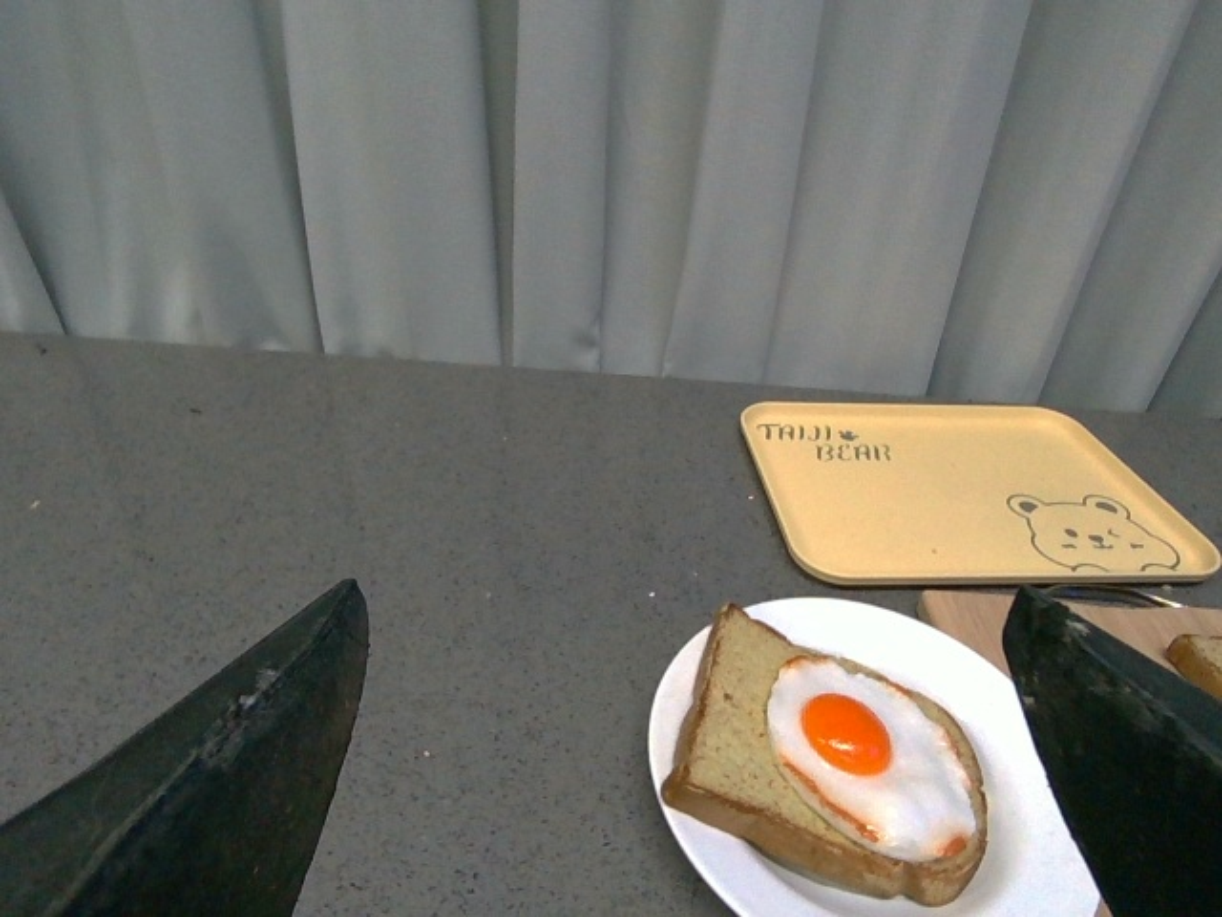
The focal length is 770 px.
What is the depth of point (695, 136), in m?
0.613
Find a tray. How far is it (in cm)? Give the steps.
Pixel: (892, 495)
Endpoints: (767, 492), (1162, 499)
Size in pixels = sqrt((1162 - 767)^2 + (499 - 492)^2) = 395 px
Physical size ≈ 31.9 cm
Distance = focal length * physical size / size in pixels = 770 * 31.9 / 395 = 62.2 cm
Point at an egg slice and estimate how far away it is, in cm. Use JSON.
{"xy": [860, 749], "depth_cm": 34.1}
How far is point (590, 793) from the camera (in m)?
0.361
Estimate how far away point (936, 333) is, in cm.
69.7
